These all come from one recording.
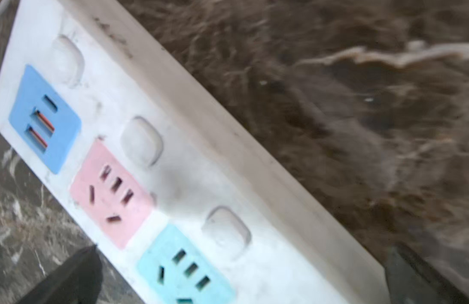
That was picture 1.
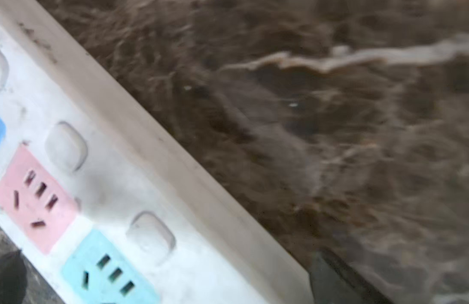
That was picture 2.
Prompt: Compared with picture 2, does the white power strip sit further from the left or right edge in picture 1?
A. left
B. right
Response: A

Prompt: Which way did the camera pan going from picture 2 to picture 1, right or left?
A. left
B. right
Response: A

